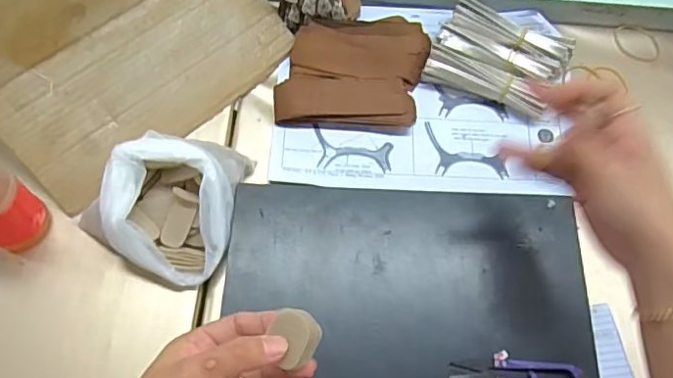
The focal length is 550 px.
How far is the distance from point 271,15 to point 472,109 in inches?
8.95

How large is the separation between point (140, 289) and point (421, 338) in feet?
0.78

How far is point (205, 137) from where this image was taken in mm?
528

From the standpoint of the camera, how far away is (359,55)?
0.55 m

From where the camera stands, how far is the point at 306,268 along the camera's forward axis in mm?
457

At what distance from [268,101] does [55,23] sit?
0.20 m

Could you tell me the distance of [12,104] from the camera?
1.550ft

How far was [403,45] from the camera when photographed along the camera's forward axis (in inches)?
21.75

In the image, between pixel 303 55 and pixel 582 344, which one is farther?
pixel 303 55

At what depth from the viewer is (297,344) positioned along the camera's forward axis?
12.74 inches

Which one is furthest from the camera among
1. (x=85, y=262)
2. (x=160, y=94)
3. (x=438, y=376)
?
(x=160, y=94)

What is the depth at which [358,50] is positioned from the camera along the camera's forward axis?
552 millimetres

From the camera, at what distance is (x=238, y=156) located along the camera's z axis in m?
0.51

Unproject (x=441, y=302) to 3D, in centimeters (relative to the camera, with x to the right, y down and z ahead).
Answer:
(8.6, 9.3, 44.8)

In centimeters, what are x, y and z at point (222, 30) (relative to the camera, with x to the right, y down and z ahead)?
(-11.3, -15.8, 54.7)

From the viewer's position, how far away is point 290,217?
47.5 cm

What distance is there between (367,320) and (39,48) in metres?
0.37

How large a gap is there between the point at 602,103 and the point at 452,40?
21.5cm

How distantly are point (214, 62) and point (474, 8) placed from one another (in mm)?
272

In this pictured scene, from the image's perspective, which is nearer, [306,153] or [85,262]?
[85,262]

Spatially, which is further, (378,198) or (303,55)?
(303,55)

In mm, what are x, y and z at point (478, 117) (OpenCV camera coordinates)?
(141, -72, 548)

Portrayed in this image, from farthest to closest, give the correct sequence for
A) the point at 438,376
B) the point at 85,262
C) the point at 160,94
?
the point at 160,94 → the point at 85,262 → the point at 438,376
